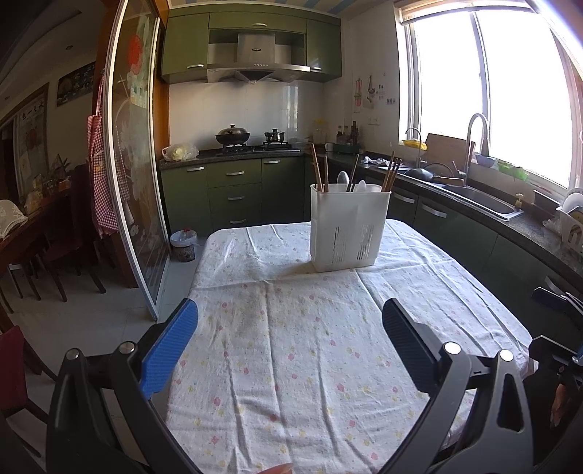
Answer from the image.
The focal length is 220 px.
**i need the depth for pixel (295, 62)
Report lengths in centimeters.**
184.6 centimeters

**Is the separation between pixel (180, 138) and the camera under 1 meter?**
Nope

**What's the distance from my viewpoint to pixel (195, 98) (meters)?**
1.849 meters

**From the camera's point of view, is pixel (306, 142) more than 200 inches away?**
Nope

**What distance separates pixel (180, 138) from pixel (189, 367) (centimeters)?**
235.2 centimeters

